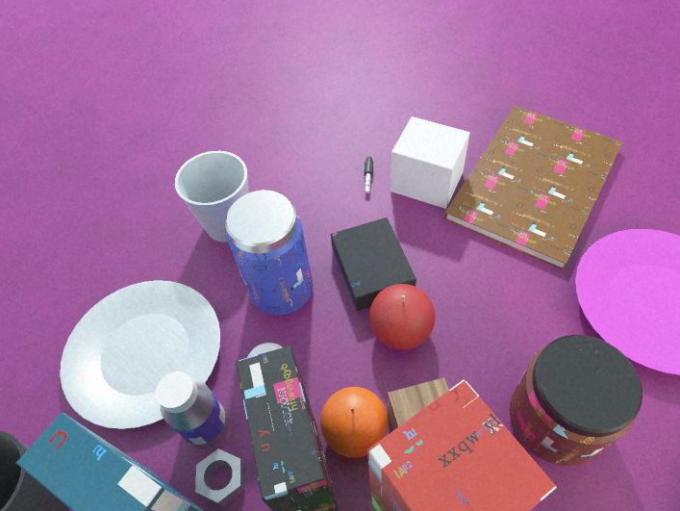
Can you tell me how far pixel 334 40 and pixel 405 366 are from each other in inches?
21.33

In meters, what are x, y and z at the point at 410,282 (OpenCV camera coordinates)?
(0.072, 0.028, 0.559)

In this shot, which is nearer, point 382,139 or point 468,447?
point 468,447

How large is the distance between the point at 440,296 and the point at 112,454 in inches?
13.90

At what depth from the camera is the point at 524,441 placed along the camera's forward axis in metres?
0.476

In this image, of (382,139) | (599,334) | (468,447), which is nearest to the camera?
(468,447)

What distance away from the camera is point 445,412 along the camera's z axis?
0.292m

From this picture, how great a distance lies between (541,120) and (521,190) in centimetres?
12.4

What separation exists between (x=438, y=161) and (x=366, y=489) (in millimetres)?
340

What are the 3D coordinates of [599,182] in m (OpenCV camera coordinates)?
(0.306, -0.086, 0.634)

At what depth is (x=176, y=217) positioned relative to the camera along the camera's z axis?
662 mm

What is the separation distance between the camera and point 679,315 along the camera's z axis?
544 mm

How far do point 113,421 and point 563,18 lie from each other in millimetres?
832

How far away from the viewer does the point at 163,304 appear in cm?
58.4

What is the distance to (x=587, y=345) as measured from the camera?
436mm

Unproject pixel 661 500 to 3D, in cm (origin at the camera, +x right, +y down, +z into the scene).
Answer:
(27.1, 20.7, 45.5)

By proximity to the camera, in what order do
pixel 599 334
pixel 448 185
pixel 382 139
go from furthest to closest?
pixel 382 139 > pixel 448 185 > pixel 599 334

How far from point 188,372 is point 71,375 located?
0.115 m

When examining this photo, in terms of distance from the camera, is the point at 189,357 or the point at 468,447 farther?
the point at 189,357

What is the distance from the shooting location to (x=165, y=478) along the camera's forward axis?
0.492 metres

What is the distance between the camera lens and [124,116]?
0.771 m

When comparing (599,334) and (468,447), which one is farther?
(599,334)

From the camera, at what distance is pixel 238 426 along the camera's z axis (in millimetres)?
514
